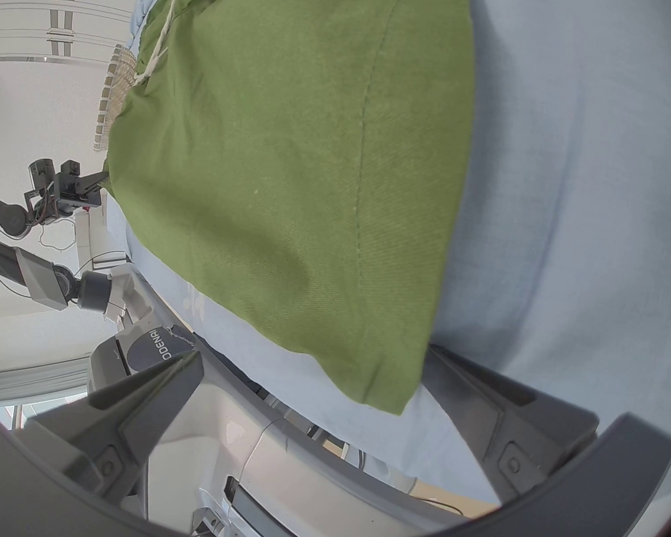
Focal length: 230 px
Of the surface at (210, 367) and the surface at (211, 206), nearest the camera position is the surface at (211, 206).
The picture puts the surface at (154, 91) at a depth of 14.9 cm.
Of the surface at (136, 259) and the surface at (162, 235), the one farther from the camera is the surface at (136, 259).
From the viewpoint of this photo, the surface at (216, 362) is 19.5 cm away.
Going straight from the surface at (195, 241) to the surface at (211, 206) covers 2.4 cm.
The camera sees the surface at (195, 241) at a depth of 12.0 cm.
